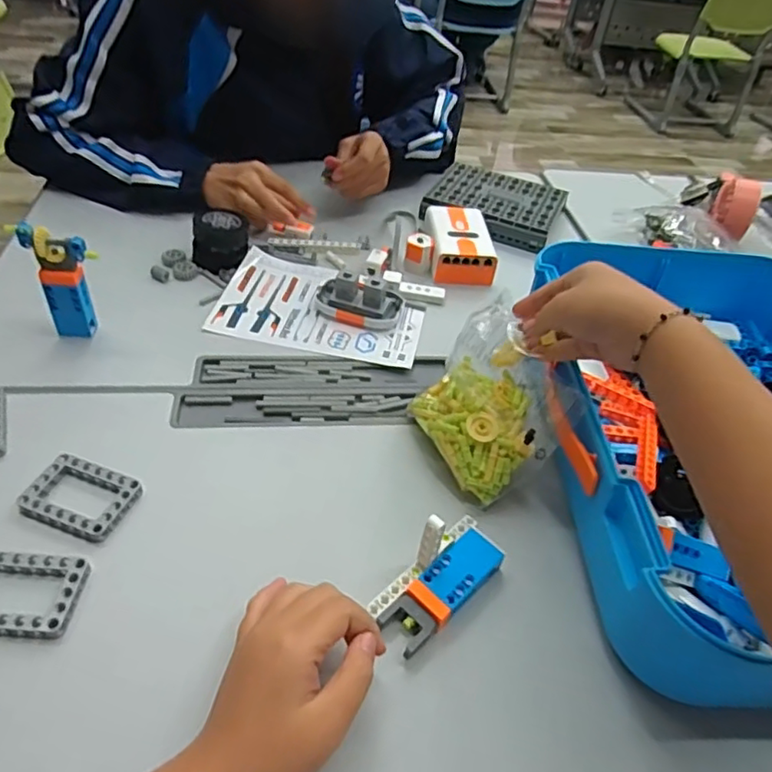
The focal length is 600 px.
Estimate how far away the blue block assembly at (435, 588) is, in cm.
39.3
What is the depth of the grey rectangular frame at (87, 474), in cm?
43.8
